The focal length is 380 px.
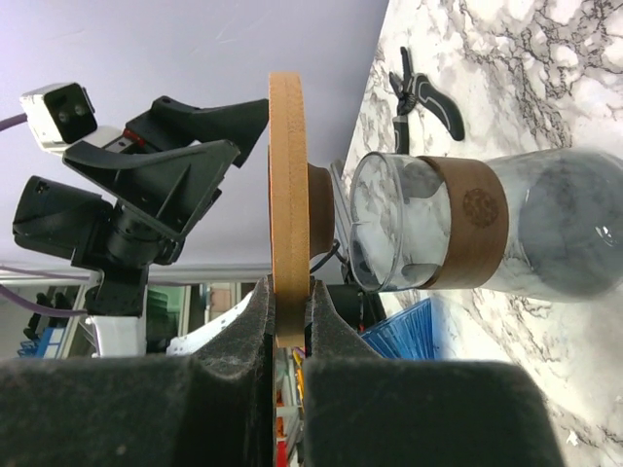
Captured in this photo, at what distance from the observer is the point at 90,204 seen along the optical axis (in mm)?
343

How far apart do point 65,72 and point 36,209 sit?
1.053 feet

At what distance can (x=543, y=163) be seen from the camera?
19.9 cm

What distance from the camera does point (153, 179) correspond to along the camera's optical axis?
10.89 inches

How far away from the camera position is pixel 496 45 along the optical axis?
0.951 feet

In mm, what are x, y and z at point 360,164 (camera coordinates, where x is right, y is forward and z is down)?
(25, 207, -39)

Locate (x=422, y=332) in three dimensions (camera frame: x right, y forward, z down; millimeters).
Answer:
(104, 364, 92)

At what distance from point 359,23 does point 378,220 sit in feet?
1.539

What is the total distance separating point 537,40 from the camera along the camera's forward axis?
25.2 cm

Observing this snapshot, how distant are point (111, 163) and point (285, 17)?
1.248 ft

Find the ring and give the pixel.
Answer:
(288, 176)

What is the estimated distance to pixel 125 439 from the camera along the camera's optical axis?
3.0 cm

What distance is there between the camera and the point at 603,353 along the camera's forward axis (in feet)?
0.683

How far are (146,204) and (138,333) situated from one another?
274mm

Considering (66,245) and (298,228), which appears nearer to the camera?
(298,228)

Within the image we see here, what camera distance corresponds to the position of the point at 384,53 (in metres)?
0.494

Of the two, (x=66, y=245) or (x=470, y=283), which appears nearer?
(x=470, y=283)

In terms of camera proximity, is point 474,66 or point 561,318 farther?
point 474,66
